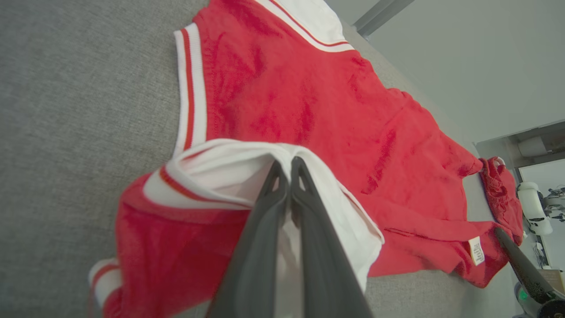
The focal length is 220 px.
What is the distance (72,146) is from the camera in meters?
0.10

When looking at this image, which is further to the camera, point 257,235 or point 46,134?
point 46,134

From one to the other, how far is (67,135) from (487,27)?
91.0cm

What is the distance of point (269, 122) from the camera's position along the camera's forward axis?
150 mm

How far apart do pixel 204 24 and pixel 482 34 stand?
0.83 meters

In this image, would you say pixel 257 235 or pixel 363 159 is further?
pixel 363 159

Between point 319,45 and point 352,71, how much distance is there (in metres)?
0.05

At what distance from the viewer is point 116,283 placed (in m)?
0.09

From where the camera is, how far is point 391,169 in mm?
228

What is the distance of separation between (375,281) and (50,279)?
0.708 ft

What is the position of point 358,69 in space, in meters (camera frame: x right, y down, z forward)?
(0.083, -0.092, 0.238)

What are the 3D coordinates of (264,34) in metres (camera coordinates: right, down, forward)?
(-0.015, -0.094, 0.171)

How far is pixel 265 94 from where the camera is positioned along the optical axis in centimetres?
15.2

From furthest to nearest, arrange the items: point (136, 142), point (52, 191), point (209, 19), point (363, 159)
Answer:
point (363, 159) > point (209, 19) > point (136, 142) > point (52, 191)

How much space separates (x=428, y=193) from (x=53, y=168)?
1.078ft

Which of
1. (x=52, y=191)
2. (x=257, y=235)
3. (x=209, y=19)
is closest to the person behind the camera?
(x=257, y=235)

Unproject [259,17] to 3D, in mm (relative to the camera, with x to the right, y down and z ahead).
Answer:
(-19, -108, 170)

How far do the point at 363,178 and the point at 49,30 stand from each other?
9.36 inches

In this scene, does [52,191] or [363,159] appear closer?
[52,191]

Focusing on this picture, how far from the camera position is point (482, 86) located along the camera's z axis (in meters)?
0.78

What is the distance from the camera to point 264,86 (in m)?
0.15

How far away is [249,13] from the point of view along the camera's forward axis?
6.60 inches

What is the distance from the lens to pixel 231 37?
0.15m
